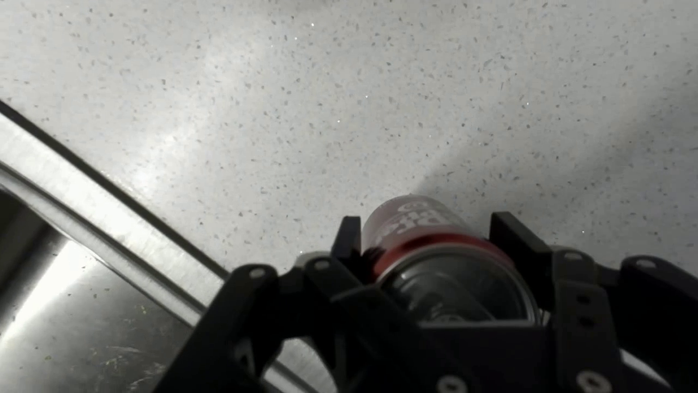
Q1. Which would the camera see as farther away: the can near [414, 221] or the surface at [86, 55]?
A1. The surface at [86, 55] is deeper.

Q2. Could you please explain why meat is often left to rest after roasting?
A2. Resting lets the juices settle back through the meat, so it stays moister when sliced.

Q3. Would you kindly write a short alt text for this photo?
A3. A black robotic gripper grasps a drink can over a speckled white countertop beside a metal basin.

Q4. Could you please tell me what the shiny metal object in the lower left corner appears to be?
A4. A stainless steel sink

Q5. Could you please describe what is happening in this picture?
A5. A black gripper is holding a red and silver drink can just above or on a pale, speckled countertop. At the left, the shiny metal rim and basin of what looks like a sink can be seen. The lighting is fairly dim, with soft reflections on the surfaces.

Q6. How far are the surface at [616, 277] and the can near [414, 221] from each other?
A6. Roughly 6.6 cm.

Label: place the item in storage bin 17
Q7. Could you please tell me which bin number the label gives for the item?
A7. The label says the item should go in storage bin 17.

